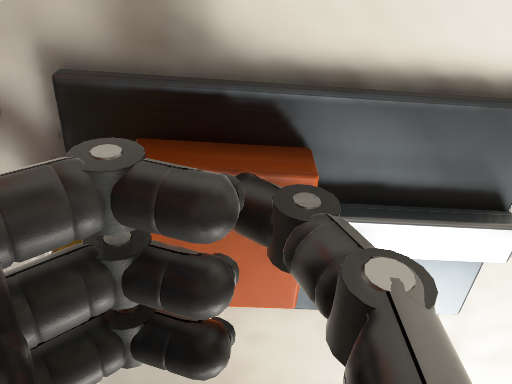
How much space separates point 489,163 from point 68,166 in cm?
15.0

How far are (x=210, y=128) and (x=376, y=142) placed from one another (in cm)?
6.2

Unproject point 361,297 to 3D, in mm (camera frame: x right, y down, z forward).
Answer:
(22, 22, 86)

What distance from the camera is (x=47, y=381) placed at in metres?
0.10

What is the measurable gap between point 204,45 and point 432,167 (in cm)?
9.7

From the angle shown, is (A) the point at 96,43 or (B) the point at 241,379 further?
(B) the point at 241,379

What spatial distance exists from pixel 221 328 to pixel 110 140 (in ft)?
0.18

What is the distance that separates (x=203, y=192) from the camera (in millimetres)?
81

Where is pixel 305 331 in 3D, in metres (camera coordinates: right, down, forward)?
(0.027, 0.075, 0.224)

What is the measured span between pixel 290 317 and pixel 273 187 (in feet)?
0.38

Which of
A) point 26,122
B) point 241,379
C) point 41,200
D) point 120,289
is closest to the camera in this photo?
point 41,200

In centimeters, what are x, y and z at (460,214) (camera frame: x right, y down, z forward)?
(8.2, 0.9, 16.8)

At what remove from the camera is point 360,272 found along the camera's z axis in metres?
0.09

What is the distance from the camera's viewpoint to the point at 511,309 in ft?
0.71

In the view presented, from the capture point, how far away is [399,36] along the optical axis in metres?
0.14

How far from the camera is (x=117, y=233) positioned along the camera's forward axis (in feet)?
0.30

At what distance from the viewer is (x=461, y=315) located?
0.22 metres

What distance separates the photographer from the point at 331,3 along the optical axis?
137 millimetres

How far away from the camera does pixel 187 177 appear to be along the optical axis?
3.27 inches

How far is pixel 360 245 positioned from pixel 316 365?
0.537 ft

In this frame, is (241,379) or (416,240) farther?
(241,379)

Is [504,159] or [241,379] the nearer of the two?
[504,159]

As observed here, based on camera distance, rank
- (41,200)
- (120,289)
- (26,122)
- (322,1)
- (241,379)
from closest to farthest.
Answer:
(41,200)
(120,289)
(322,1)
(26,122)
(241,379)
